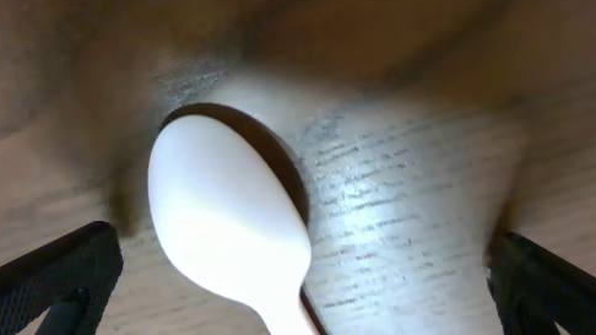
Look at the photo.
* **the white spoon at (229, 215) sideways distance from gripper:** 1.5 centimeters left
